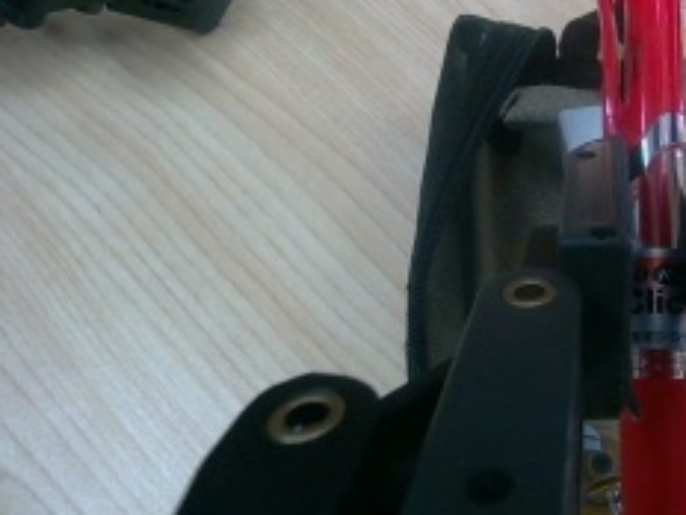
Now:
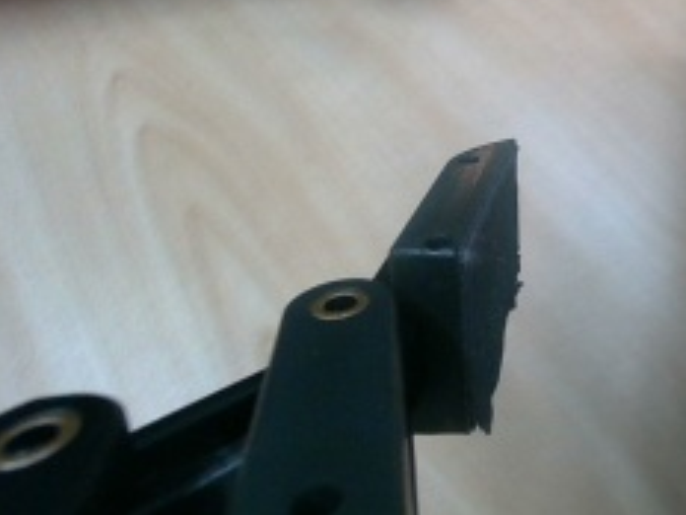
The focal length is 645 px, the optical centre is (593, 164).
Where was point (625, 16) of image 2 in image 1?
[390, 74]
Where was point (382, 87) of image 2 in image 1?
[130, 187]
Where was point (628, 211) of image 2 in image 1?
[379, 290]
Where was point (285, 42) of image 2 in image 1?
[22, 149]
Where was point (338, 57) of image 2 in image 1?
[82, 159]
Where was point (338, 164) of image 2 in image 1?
[78, 280]
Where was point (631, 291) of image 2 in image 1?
[377, 374]
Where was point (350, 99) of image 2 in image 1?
[94, 205]
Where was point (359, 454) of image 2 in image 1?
on the gripper
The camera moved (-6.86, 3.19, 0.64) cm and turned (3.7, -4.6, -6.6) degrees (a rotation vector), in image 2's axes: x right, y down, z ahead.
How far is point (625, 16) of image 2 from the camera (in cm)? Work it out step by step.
Same point in image 1: (390, 74)
Lens distortion: small
With the camera's turn undone = (390, 74) rotated by (-3.7, 4.6, 6.6) degrees = (456, 98)
Disparity in x = 456 − 625 = -169 px
Pixels from centre = 456 − 593 = -137 px
Depth = (focal length × move right − pixels from centre × move ahead) ÷ disparity = (645 × (-6.86) − (-137) × 0.64) ÷ (-169) = (-4424.7 − (-87.68)) ÷ (-169) = -4337.02 ÷ (-169) = 25.7 cm
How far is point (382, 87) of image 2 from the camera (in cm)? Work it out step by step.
Same point in image 1: (130, 187)
Lens distortion: small
With the camera's turn undone = (130, 187) rotated by (-3.7, 4.6, 6.6) degrees = (202, 179)
Disparity in x = 202 − 382 = -180 px
Pixels from centre = 202 − 593 = -391 px
Depth = (focal length × move right − pixels from centre × move ahead) ÷ disparity = (645 × (-6.86) − (-391) × 0.64) ÷ (-180) = (-4424.7 − (-250.24)) ÷ (-180) = -4174.46 ÷ (-180) = 23.2 cm
